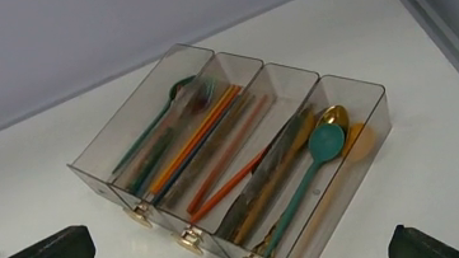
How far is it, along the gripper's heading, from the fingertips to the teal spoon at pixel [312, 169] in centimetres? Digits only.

27.5

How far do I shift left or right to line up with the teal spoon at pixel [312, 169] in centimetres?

8.0 right

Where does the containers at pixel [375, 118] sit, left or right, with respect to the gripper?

right

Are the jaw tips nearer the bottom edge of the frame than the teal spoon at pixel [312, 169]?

yes

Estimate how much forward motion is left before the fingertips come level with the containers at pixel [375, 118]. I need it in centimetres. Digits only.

30.0

